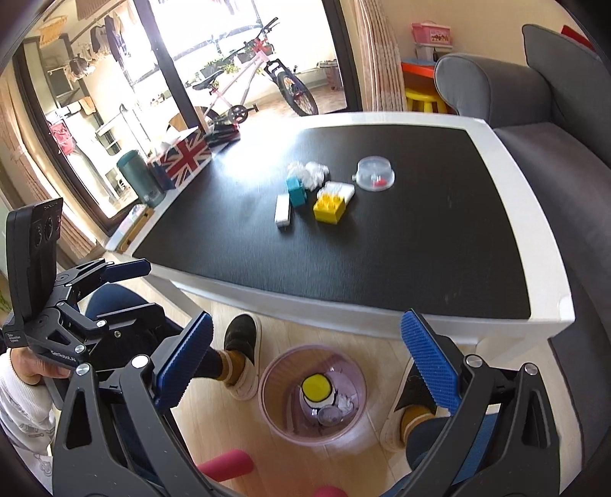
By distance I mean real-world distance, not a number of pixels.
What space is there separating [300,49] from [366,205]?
7.487 ft

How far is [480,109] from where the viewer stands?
16.27 inches

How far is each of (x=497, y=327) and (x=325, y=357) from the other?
38.9 cm

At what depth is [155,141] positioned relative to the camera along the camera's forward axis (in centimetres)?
242.9

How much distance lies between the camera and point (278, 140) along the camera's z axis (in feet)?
1.743

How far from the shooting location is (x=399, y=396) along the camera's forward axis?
1.568ft

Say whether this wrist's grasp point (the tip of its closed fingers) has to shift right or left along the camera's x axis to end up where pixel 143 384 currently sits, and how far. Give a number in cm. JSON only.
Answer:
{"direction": "left", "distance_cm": 5.3}

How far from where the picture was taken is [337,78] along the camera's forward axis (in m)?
2.077

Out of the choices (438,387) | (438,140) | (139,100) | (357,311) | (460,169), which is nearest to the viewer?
(438,387)

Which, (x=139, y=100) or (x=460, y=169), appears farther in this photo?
(x=139, y=100)

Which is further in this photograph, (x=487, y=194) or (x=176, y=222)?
(x=176, y=222)

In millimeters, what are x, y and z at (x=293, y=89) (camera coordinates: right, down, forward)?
(-87, -1230, 1524)

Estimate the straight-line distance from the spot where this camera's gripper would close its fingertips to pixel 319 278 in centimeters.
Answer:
12.5

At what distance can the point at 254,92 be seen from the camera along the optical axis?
60.09 inches

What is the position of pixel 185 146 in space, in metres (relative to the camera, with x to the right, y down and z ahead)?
(-0.314, -0.266, 0.517)

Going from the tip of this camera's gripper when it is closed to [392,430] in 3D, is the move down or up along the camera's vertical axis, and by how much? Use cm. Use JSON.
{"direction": "down", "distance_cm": 38.4}

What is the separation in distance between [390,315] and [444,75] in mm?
712

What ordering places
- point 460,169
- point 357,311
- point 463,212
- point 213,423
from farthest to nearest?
point 213,423
point 460,169
point 463,212
point 357,311

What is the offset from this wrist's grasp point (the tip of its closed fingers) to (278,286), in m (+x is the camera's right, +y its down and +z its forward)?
(-0.030, 0.007, 0.131)

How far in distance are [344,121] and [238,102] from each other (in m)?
1.376

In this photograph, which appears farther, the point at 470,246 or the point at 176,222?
the point at 176,222

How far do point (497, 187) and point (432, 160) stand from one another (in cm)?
12.3

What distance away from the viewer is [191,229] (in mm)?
382

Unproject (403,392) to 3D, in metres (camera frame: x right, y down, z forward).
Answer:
(0.241, 0.354, 0.460)

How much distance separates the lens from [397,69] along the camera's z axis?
3.245 feet

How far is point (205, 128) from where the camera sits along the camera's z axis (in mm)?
1350

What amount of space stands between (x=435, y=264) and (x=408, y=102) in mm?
1423
